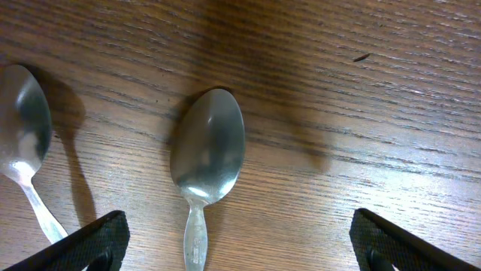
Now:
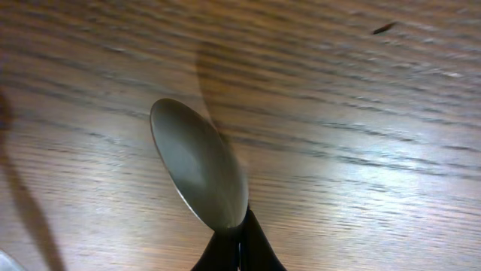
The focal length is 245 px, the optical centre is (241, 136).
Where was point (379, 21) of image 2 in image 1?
[358, 52]
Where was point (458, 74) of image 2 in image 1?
[422, 91]
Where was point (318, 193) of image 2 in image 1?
[317, 186]
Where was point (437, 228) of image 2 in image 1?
[420, 220]
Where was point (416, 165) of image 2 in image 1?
[395, 163]
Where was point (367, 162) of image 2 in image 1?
[356, 161]
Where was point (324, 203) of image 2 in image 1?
[322, 195]
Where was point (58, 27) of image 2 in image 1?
[129, 54]
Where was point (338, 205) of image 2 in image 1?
[334, 197]
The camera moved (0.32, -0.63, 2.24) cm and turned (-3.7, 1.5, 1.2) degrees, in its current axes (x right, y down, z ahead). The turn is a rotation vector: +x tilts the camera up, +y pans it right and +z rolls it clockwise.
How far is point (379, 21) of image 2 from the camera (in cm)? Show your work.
In image 1: (358, 52)
Lens distortion: small
With the camera's turn undone = (358, 52) rotated by (3.7, -1.5, -1.2) degrees = (351, 33)
Shift in x = 351 − 379 = -28 px
Pixels from centre = 351 − 241 = 110 px
Depth = (focal length × move right − pixels from centre × move ahead) / shift = (245 × 0.32 − 110 × 2.24) / (-28) = (78.4 − 246.4) / (-28) = -168 / (-28) = 6.0 cm
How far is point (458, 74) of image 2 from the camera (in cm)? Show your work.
In image 1: (422, 91)
Lens distortion: small
With the camera's turn undone = (422, 91) rotated by (3.7, -1.5, -1.2) degrees = (414, 72)
Shift in x = 414 − 458 = -44 px
Pixels from centre = 414 − 241 = 173 px
Depth = (focal length × move right − pixels from centre × move ahead) / shift = (245 × 0.32 − 173 × 2.24) / (-44) = (78.4 − 387.52) / (-44) = -309.12 / (-44) = 7.0 cm
